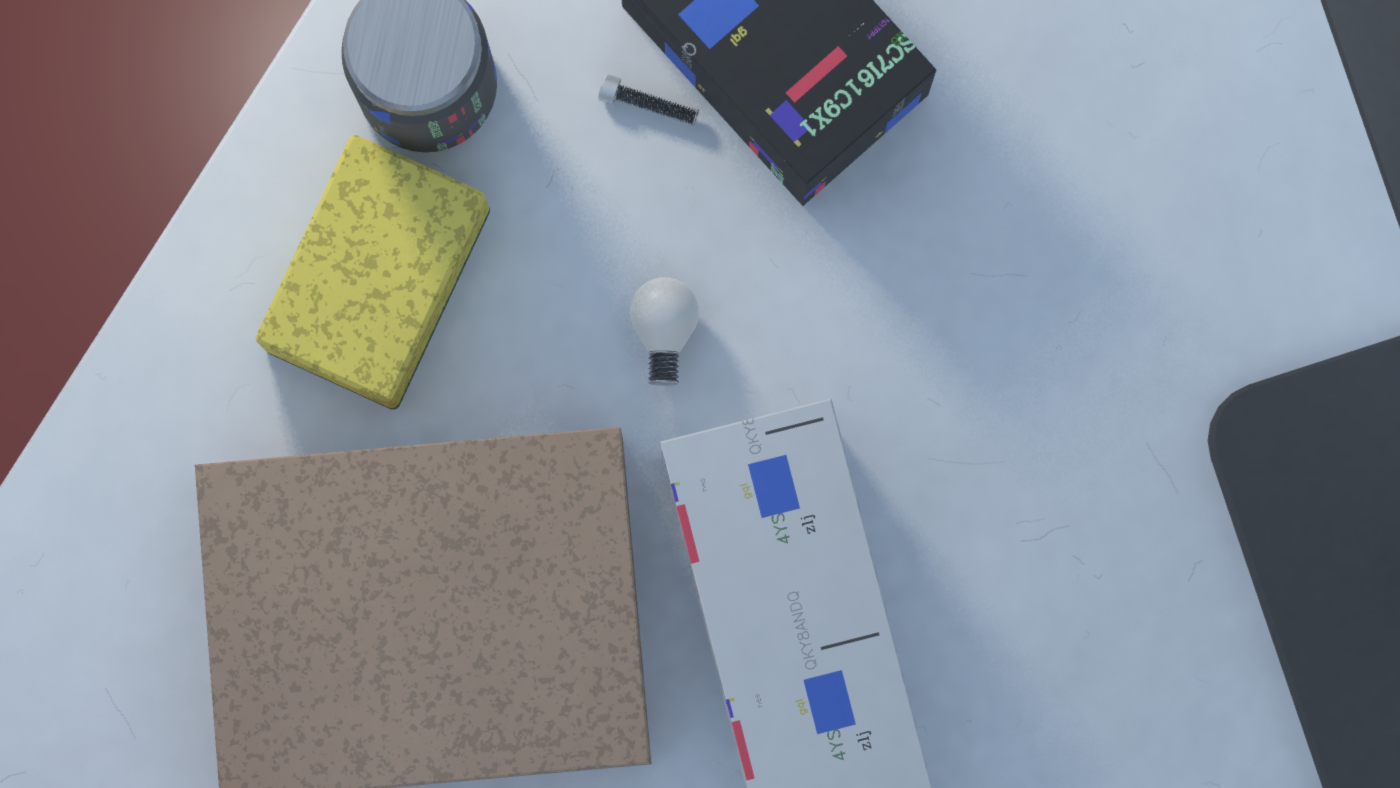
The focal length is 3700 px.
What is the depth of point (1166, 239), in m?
1.641
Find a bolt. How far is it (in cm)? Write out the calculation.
Pixel: (644, 100)
Edge pixels: (601, 86), (696, 118)
Apparent span = √((696 - 601)² + (118 - 86)²) = 100 px
True span ≈ 4.4 cm
Depth = focal length · true span / apparent span = 3700 · 4.4 / 100 = 162.8 cm
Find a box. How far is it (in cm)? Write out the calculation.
Pixel: (423, 613)
Edge pixels: (207, 633), (636, 595)
Apparent span = √((636 - 207)² + (633 - 595)²) = 431 px
True span ≈ 18.3 cm
Depth = focal length · true span / apparent span = 3700 · 18.3 / 431 = 157.1 cm
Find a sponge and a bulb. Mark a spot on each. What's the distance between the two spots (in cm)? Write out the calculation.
Sponge: at (373, 272), depth ≈ 160.1 cm
Bulb: at (664, 324), depth ≈ 160.8 cm
Gap across the image ≈ 12.8 cm
Depth gap = 160.8 - 160.1 = 0.7 cm
Total distance = √(gap across the image² + depth gap²) = √(12.8² + 0.7²) = 12.8 cm
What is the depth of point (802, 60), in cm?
158.8
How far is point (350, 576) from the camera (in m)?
1.574
